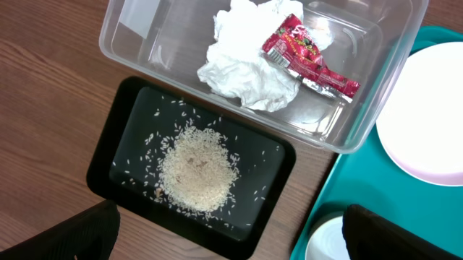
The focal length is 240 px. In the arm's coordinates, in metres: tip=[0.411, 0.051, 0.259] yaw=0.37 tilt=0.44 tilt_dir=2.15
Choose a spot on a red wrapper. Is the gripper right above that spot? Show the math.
Red wrapper: at (290, 48)
Going straight down, the gripper lands at: (248, 149)
Offset right in the picture ≈ 0.056 m
Offset up in the picture ≈ 0.140 m
Picture right, in the arm's axes = (cos(yaw), sin(yaw)) = (cos(0.37), sin(0.37)) = (0.932, 0.362)
Picture up, in the arm's axes = (-sin(yaw), cos(yaw)) = (-0.362, 0.932)
Move = offset right × picture right + offset up × picture up = 0.056 × (0.932, 0.362) + 0.140 × (-0.362, 0.932) = (0.002, 0.151) m
Goal = tip + move = (0.411, 0.051) + (0.002, 0.151) = (0.413, 0.202) m
Length of the move = √(0.002² + 0.151²) = 0.151 m
Lined up (within 0.02 m)? 0.151 ≥ 0.02, so no
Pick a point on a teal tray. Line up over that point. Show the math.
Teal tray: at (367, 183)
Going straight down, the gripper lands at: (248, 149)
Offset right in the picture ≈ 0.172 m
Offset up in the picture ≈ -0.045 m
Picture right, in the arm's axes = (cos(yaw), sin(yaw)) = (cos(0.37), sin(0.37)) = (0.932, 0.362)
Picture up, in the arm's axes = (-sin(yaw), cos(yaw)) = (-0.362, 0.932)
Move = offset right × picture right + offset up × picture up = 0.172 × (0.932, 0.362) + (-0.045) × (-0.362, 0.932) = (0.177, 0.020) m
Goal = tip + move = (0.411, 0.051) + (0.177, 0.020) = (0.588, 0.071) m
Length of the move = √(0.177² + 0.020²) = 0.178 m
Lined up already (within 0.02 m)? 0.178 ≥ 0.02, so no
